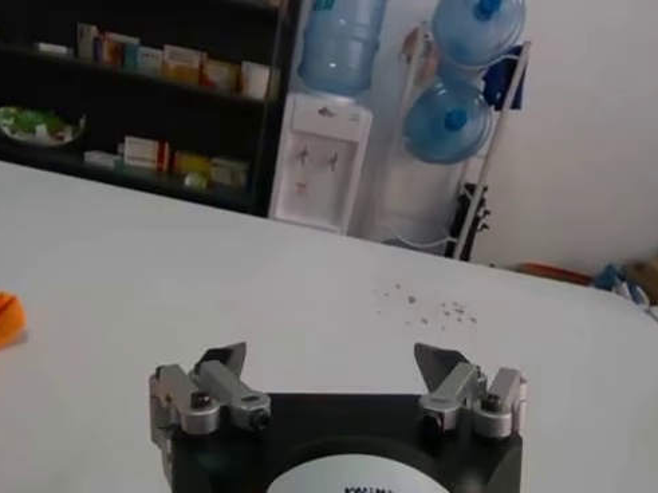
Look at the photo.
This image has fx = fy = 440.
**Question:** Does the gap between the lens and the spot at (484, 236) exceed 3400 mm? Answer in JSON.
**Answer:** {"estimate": false}

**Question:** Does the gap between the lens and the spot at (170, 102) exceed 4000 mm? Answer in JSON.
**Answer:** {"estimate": false}

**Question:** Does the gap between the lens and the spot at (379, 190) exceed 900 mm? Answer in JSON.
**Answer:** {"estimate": true}

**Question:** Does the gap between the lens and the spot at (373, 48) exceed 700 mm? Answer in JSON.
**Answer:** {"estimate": true}

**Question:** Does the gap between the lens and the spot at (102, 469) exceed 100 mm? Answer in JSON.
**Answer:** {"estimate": true}

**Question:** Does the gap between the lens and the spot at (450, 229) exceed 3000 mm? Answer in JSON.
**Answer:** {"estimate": false}

